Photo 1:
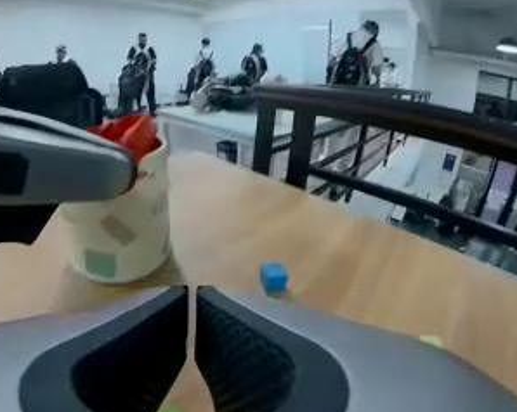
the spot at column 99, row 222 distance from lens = 29.7 cm
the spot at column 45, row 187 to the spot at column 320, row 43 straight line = 573.4 cm
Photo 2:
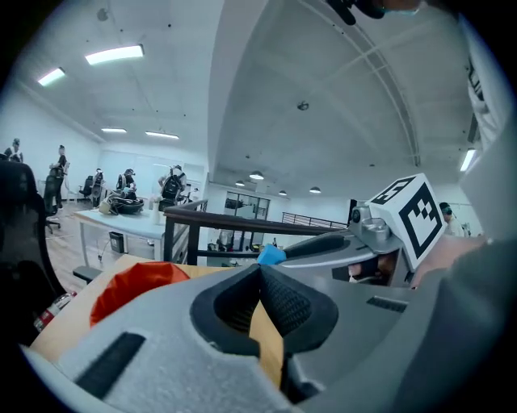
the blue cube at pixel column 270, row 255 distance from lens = 13.9 cm
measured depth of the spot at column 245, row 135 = 374.5 cm
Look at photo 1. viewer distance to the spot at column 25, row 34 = 285.1 cm
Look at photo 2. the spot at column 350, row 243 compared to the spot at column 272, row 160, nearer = the spot at column 350, row 243
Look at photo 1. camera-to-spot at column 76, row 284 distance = 32.9 cm
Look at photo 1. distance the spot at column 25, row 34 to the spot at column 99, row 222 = 561.0 cm
